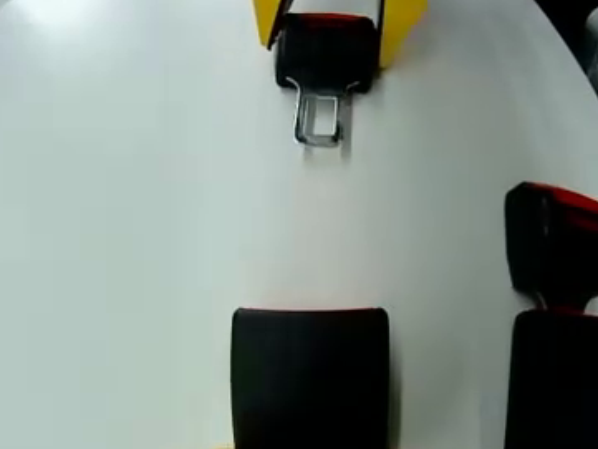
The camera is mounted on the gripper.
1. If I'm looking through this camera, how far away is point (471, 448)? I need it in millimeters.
109
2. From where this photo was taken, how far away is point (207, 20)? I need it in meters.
0.210
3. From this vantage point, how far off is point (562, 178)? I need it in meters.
0.150
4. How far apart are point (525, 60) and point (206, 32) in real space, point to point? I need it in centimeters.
21.1
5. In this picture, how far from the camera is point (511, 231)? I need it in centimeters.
12.7
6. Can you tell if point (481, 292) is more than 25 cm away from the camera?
no
